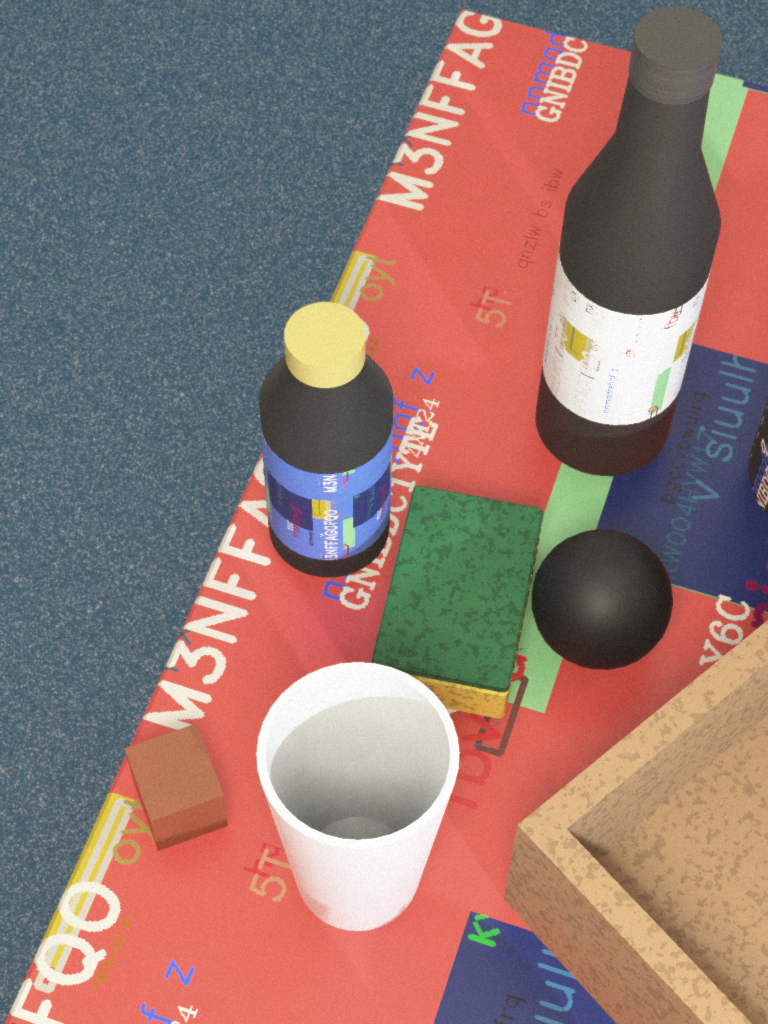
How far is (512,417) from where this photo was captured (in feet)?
2.75

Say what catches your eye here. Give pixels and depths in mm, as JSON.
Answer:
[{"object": "bottle", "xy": [327, 445], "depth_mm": 713}, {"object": "ball", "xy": [602, 599], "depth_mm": 730}]

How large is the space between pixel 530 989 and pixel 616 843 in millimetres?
67

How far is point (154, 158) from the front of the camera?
1838 mm

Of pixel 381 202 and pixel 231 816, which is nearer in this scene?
pixel 231 816

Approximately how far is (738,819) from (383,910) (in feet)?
0.48

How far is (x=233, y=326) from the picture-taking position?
1.73 metres

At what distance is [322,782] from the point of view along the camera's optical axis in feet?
2.31

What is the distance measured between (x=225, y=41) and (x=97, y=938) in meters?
1.37

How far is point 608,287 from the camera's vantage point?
0.72 metres

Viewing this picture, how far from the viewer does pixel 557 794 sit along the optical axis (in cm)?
66.4

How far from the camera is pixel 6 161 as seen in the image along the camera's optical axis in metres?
1.83

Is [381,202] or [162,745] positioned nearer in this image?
[162,745]

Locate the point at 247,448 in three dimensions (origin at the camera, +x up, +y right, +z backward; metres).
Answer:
(0.056, -0.121, -1.662)

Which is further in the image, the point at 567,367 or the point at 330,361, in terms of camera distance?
the point at 567,367

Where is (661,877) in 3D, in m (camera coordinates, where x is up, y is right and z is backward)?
(-0.141, 0.107, -0.724)

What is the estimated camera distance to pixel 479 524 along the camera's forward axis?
77.4 cm

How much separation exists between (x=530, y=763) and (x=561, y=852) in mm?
100
